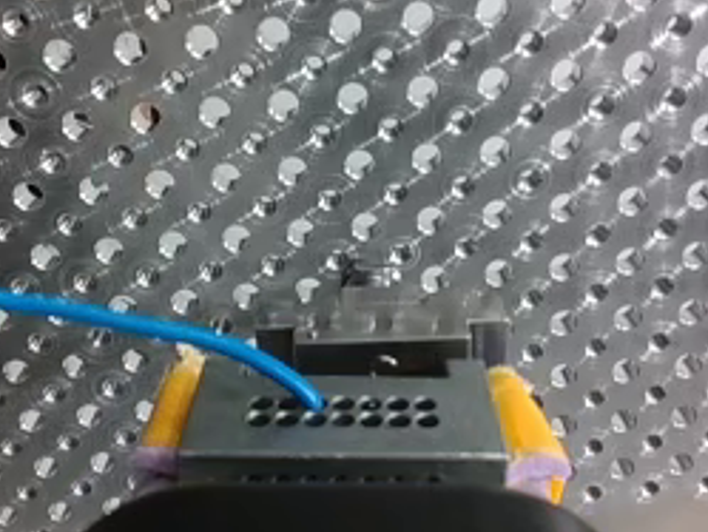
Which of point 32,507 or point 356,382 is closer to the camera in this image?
point 356,382

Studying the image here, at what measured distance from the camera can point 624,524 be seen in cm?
30.6

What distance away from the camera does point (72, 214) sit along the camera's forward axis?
25.4 centimetres

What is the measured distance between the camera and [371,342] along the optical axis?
12.8 centimetres

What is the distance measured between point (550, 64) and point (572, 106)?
14 mm

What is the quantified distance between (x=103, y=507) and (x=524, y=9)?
0.705ft

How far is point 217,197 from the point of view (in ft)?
0.826

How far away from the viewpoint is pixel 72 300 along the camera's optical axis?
0.265m

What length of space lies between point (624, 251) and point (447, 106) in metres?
0.072

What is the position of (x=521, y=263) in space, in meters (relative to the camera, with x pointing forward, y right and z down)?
(0.261, 0.051, -0.001)

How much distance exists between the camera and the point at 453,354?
129mm

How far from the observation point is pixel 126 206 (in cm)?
25.3

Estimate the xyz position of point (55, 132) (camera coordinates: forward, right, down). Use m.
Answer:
(0.243, -0.085, -0.038)

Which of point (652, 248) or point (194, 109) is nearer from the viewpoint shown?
point (194, 109)

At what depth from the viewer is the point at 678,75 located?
0.782 ft

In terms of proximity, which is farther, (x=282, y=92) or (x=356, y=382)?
(x=282, y=92)

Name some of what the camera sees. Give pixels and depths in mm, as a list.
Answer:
- perforated worktop (609, 115): 243 mm
- black connector (354, 411): 116 mm

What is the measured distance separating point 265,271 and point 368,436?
0.155m
